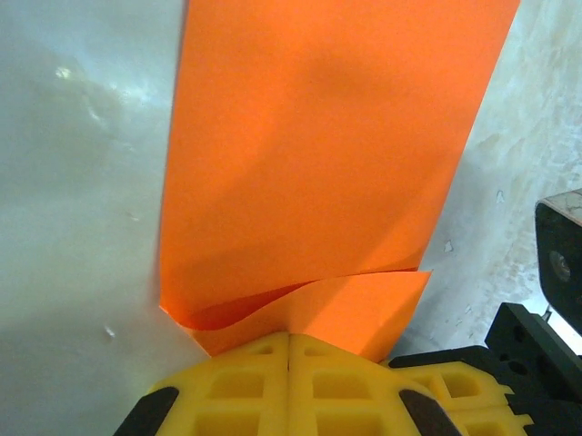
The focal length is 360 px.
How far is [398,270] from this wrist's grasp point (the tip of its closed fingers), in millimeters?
54

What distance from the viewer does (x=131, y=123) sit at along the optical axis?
5.1cm

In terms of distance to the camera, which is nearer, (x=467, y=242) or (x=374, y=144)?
(x=374, y=144)

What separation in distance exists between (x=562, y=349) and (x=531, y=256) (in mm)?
205

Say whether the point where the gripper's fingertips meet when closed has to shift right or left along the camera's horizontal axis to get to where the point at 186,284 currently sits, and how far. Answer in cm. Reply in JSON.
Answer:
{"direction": "left", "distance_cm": 1.9}

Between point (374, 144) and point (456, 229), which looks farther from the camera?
point (456, 229)

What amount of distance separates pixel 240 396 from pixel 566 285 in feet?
0.34

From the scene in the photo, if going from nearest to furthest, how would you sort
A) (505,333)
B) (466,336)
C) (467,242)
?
1. (505,333)
2. (467,242)
3. (466,336)

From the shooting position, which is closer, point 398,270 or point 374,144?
point 374,144

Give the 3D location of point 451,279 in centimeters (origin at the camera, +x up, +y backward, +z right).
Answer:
(-2.8, -17.3, 8.1)

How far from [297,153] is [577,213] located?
0.269ft

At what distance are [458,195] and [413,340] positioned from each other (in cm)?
7.0

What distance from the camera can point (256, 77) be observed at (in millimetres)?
62

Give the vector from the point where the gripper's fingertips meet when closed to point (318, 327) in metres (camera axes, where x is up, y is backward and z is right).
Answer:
(0.004, -0.009, 0.009)

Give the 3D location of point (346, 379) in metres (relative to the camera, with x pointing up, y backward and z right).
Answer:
(-0.032, -0.072, 0.012)

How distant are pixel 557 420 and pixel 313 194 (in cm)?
10.1

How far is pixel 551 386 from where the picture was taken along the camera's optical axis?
12.0 cm

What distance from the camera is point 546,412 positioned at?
107 mm

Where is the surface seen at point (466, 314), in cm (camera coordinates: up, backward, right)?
(-5.8, -21.8, 11.2)

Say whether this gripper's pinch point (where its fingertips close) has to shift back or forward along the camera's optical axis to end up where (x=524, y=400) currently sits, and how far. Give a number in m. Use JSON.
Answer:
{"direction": "forward", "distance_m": 0.019}

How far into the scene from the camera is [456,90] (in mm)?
110

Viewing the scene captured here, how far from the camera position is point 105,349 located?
0.197 ft

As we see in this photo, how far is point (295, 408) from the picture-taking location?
5.9 cm

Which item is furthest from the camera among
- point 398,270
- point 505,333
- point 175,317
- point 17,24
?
point 505,333

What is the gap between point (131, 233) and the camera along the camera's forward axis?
0.06 meters

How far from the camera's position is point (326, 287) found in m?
0.10

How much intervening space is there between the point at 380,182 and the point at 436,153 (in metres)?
0.03
